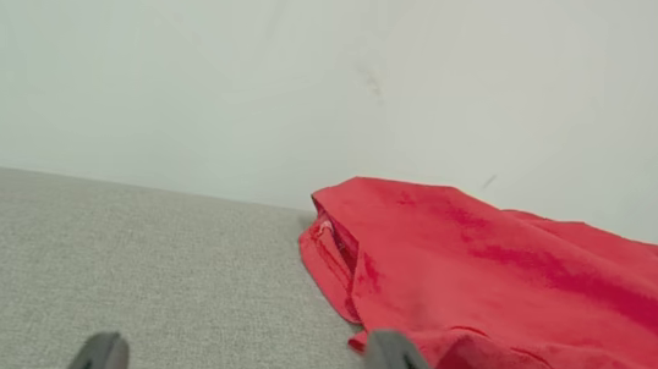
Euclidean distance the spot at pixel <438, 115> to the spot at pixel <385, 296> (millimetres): 366
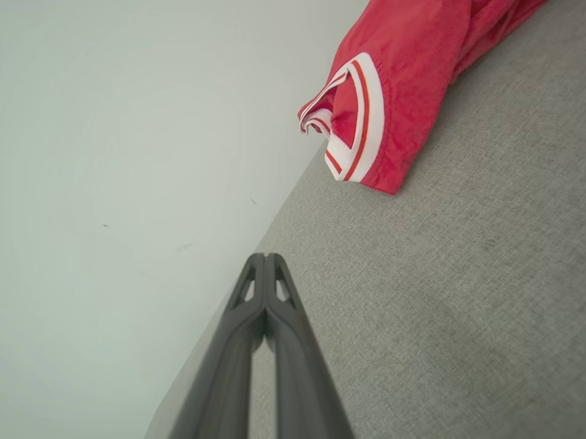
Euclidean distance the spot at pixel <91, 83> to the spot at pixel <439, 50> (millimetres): 441
